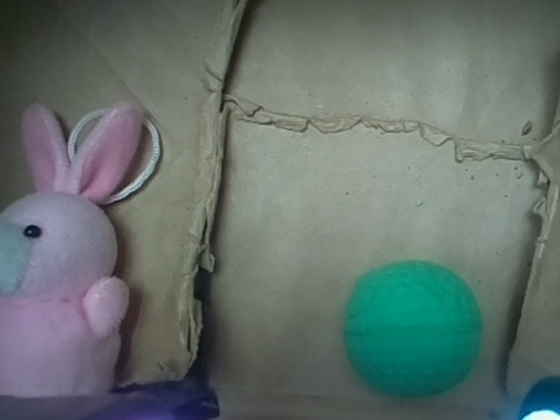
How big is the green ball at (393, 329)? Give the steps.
Actual size ~ 3.6 cm
Endpoints: (345, 329), (481, 329)
Size in the image = 481 - 345 = 136 px
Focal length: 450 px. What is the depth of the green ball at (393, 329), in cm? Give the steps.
Distance from the camera = focal length * actual size / size in the image = 450 * 3.6 / 136 = 11.9 cm
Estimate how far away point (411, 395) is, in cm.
11.9
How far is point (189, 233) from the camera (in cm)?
13.2
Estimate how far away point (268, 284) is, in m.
0.142
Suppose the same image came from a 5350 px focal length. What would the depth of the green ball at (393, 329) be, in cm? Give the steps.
Distance from the camera = focal length * actual size / size in the image = 5350 * 3.6 / 136 = 141.6 cm
